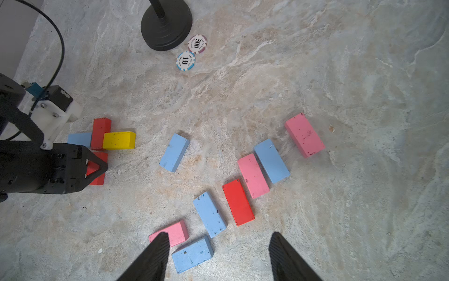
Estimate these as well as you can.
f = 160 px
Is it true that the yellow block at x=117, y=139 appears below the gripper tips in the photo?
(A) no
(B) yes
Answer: (A) no
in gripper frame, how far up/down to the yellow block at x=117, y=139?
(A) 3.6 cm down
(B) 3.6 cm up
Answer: (A) 3.6 cm down
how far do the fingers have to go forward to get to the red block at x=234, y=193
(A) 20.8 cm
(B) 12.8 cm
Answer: (B) 12.8 cm
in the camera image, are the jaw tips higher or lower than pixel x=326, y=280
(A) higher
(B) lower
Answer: (A) higher
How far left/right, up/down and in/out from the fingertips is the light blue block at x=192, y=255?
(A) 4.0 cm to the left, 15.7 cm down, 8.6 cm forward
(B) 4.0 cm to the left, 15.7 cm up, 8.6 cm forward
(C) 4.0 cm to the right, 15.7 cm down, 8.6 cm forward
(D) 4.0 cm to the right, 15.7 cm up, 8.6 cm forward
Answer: (A) 4.0 cm to the left, 15.7 cm down, 8.6 cm forward
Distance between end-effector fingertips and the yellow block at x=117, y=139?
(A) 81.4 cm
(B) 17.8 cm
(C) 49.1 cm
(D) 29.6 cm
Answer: (D) 29.6 cm
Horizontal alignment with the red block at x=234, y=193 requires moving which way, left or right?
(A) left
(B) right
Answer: (B) right
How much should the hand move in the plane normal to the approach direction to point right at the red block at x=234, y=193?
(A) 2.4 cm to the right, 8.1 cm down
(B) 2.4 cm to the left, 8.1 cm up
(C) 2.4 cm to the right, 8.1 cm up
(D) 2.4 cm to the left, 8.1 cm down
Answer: (A) 2.4 cm to the right, 8.1 cm down
